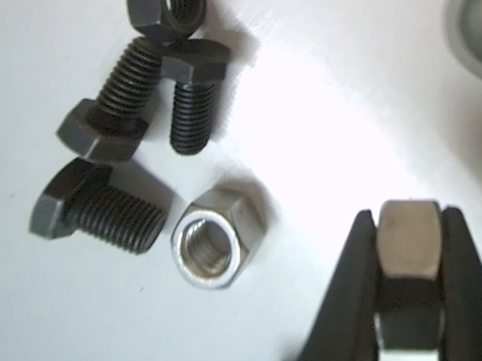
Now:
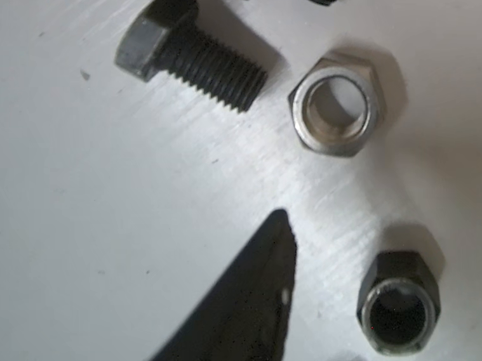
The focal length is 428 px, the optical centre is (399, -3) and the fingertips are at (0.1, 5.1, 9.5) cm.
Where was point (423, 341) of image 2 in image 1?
out of view
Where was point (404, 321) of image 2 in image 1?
out of view
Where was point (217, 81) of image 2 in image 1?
[113, 231]
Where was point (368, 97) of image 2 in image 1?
[233, 232]
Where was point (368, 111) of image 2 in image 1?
[235, 244]
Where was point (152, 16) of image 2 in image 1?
[50, 192]
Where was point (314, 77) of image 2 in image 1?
[186, 221]
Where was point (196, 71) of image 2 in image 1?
[95, 225]
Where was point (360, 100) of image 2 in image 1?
[228, 236]
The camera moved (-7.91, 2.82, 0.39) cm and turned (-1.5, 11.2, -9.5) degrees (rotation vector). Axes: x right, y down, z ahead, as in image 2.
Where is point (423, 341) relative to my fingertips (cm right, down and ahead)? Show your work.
Same point in image 1: out of view, so can't triangulate
Depth by eye: about 11.7 cm
Right of the camera: about 0.6 cm
Down from the camera: about 8.8 cm
From the fingertips = (right, down, depth) - fingertips = (0.6, 8.8, 11.7) - (0.1, 5.1, 9.5) = (0.5, 3.7, 2.2) cm
Would closing now pinch that exact spot? no
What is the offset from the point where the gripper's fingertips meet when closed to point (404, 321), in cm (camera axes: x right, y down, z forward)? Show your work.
Same point in image 1: out of view, so can't triangulate
Depth by eye: about 11.9 cm
Right of the camera: about 0.1 cm
Down from the camera: about 8.4 cm
From the fingertips = (right, down, depth) - fingertips = (0.1, 8.4, 11.9) - (0.1, 5.1, 9.5) = (0.0, 3.3, 2.4) cm
Would closing now pinch that exact spot? no
